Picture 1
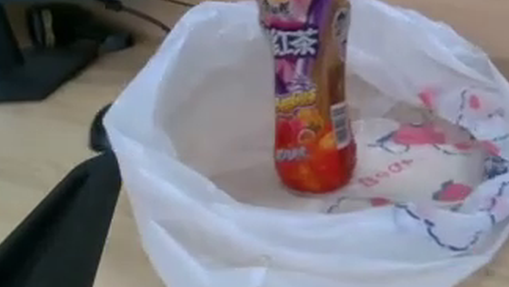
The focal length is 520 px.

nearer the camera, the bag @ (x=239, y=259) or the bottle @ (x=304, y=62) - The bag.
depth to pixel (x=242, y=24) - 43.1 centimetres.
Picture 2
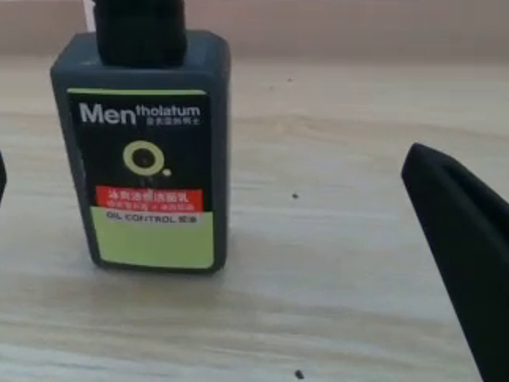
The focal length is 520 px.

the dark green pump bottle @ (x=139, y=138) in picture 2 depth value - 19.4 centimetres.
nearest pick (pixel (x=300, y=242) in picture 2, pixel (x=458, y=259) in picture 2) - Pixel (x=458, y=259) in picture 2.
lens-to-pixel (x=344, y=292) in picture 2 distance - 24.5 centimetres.
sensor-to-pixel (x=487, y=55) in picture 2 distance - 43.2 centimetres.
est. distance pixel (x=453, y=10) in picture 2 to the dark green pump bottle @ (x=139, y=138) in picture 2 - 40.4 centimetres.
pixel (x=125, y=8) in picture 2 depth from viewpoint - 17.2 centimetres.
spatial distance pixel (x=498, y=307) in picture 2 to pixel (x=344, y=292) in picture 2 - 15.3 centimetres.
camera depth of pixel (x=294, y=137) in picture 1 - 38.5 centimetres.
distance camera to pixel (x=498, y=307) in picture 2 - 9.4 centimetres.
